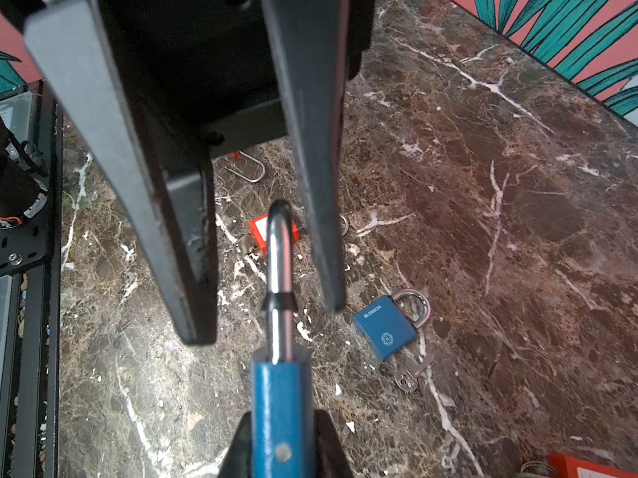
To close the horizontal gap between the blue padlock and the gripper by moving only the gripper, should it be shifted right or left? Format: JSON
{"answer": "right"}
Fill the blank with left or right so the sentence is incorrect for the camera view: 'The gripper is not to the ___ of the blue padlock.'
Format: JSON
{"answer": "left"}
